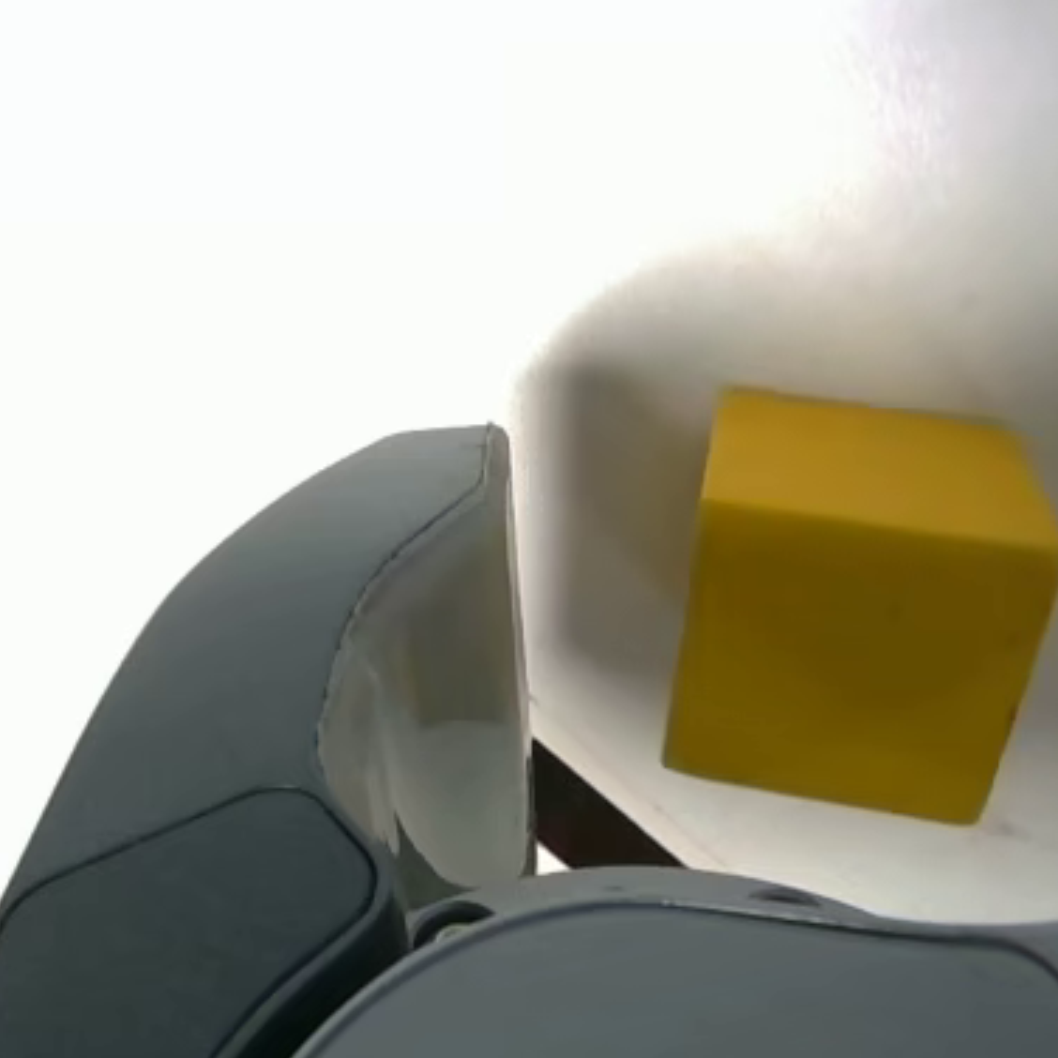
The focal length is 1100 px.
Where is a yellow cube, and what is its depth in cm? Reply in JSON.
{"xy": [882, 550], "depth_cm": 12.0}
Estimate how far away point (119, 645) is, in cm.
21.0
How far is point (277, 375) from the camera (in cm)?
17.5
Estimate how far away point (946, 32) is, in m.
0.13
